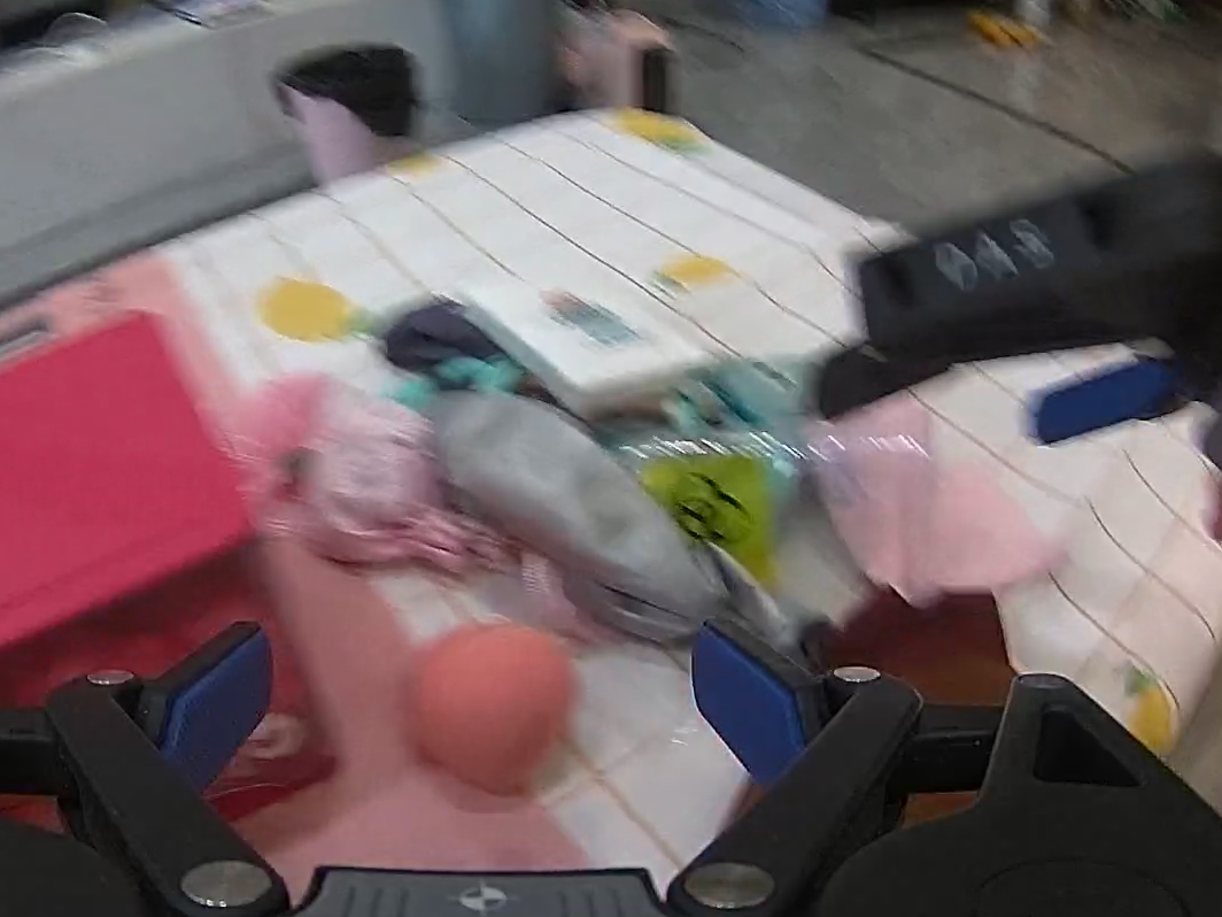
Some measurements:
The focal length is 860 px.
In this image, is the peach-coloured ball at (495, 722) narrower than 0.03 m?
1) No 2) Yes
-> 1)
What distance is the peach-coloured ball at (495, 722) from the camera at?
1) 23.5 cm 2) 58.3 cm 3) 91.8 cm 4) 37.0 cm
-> 1)
